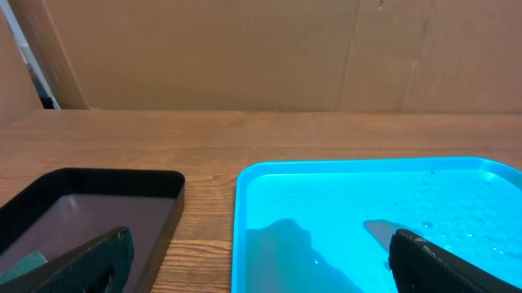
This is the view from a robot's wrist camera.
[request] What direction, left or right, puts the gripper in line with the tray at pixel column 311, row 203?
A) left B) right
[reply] B)
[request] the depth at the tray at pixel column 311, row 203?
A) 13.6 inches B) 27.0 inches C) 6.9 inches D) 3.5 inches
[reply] A)
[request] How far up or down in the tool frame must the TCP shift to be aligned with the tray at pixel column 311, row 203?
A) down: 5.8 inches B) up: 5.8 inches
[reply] A)
